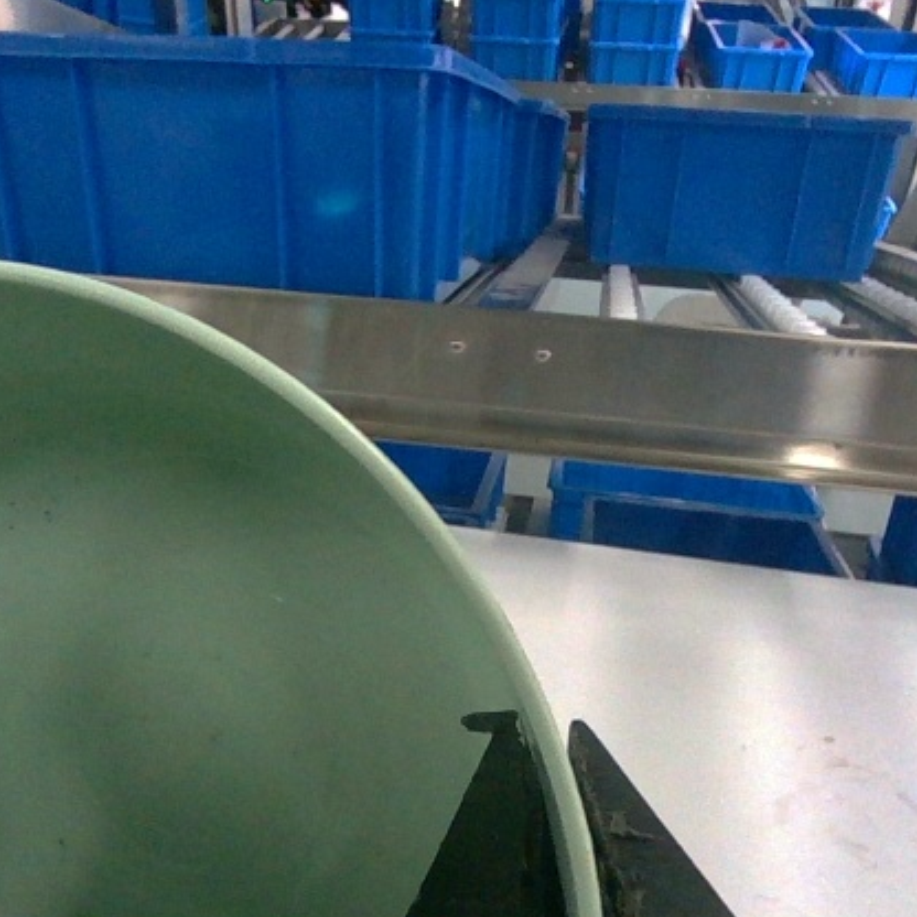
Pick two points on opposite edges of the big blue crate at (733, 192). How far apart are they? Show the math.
Real size ~ 32.0 cm
Opposite edges: (586, 184), (883, 201)
Size in the image = sqrt((883 - 586)**2 + (201 - 184)**2) = 297 px
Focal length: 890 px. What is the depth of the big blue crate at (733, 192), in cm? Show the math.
Depth = focal length * real size / size in the image = 890 * 32.0 / 297 = 95.9 cm
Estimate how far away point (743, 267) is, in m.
1.00
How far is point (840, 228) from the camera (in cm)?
96.8
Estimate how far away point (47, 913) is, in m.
0.13
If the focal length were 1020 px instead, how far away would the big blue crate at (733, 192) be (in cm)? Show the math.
Depth = focal length * real size / size in the image = 1020 * 32.0 / 297 = 109.9 cm
